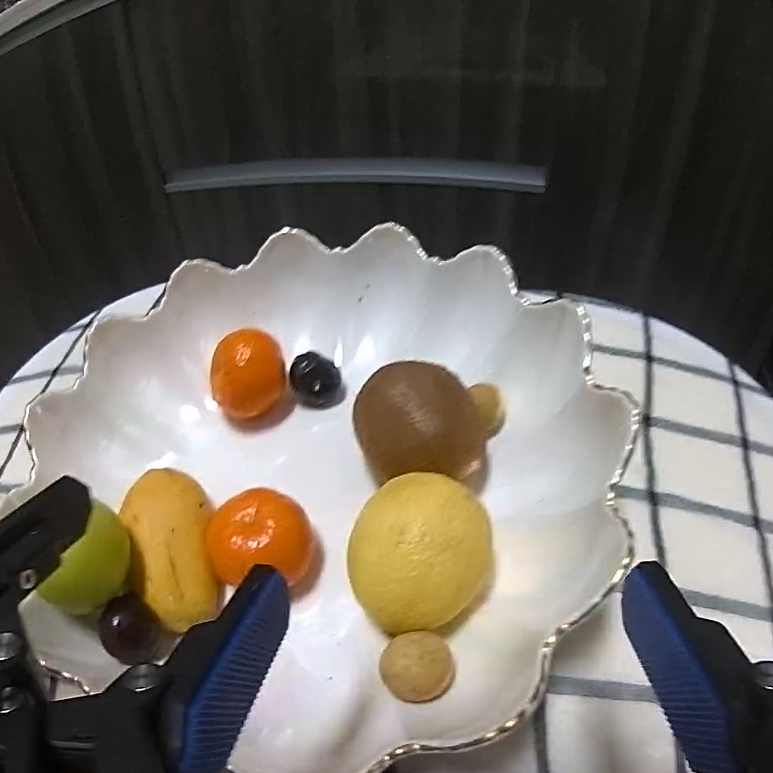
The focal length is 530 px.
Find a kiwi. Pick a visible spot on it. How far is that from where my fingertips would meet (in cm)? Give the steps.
Where the fingertips would meet: pixel (458, 571), depth: about 12.9 cm
Kiwi: pixel (419, 421), depth: about 21.7 cm
Ahead = object depth - fingertip depth = 21.7 - 12.9 = 8.8 cm
Right of the fingertips: about -1.5 cm
Down from the fingertips: about -3.9 cm
Straight-line distance = sqrt(ahead^2 + right^2 + down^2) = sqrt(8.8^2 + (-1.5)^2 + (-3.9)^2) = 9.7 cm
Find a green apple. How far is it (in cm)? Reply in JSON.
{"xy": [94, 565], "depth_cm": 15.9}
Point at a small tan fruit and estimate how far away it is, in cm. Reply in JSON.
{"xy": [417, 665], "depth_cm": 16.8}
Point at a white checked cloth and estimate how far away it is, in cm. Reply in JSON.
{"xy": [728, 489], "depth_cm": 26.0}
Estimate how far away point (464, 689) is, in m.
0.169
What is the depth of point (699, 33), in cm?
44.3
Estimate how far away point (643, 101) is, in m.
0.533
